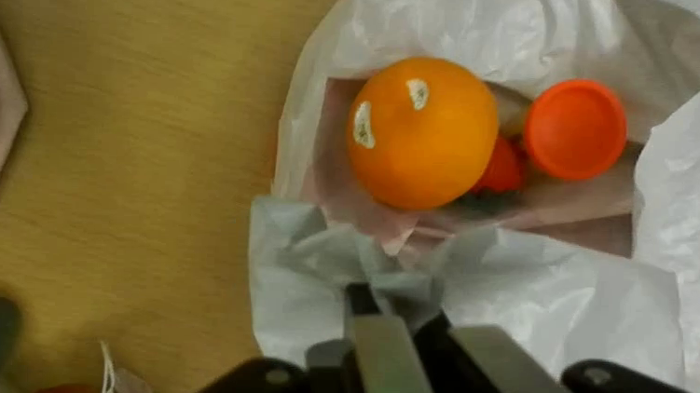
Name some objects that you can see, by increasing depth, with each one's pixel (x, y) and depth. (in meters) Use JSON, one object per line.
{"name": "orange fruit", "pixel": [421, 132], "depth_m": 0.318}
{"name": "orange plastic cup", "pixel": [576, 129], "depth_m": 0.346}

